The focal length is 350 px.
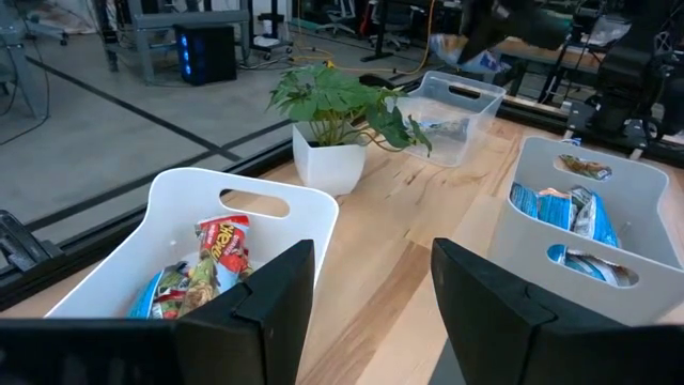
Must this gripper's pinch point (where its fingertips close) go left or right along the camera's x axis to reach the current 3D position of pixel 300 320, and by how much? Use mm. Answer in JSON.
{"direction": "left", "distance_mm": 21}

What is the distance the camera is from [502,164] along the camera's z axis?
1.689 ft

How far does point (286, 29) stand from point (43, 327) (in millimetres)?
5752

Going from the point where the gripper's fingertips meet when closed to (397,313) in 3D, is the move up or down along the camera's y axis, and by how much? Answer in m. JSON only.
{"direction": "down", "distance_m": 0.074}

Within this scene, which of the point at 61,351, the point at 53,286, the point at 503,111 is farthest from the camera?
the point at 503,111

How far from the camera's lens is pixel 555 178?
15.95 inches

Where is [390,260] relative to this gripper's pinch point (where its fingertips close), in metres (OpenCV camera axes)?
(0.033, 0.041, 0.212)

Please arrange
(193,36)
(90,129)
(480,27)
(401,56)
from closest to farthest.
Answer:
(480,27) < (90,129) < (193,36) < (401,56)

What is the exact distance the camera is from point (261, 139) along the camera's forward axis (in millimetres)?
2602

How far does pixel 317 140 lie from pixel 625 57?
527mm

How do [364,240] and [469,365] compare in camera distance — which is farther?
[364,240]

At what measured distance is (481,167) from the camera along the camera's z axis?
0.501m

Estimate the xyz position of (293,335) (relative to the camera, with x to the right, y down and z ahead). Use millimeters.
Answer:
(-12, 32, 79)

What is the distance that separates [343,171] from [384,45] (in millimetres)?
5146

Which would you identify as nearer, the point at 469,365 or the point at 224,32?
the point at 469,365

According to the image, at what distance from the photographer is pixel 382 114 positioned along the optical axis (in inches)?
13.57

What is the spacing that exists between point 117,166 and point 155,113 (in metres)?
0.846

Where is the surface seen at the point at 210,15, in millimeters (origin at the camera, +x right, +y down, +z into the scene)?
(-1354, -1816, 3455)

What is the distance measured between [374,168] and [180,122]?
2.668 meters

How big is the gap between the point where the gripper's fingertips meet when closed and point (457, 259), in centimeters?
2.9

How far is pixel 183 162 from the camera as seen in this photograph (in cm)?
223.3

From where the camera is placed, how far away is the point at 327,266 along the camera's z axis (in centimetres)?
30.7

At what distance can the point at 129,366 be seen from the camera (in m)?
0.035

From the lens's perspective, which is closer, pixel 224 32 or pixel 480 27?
pixel 480 27

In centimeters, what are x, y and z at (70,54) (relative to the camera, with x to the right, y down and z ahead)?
(-306.5, -158.6, 382.1)

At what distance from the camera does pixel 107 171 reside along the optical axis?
2.052 m

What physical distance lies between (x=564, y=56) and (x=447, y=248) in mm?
1966
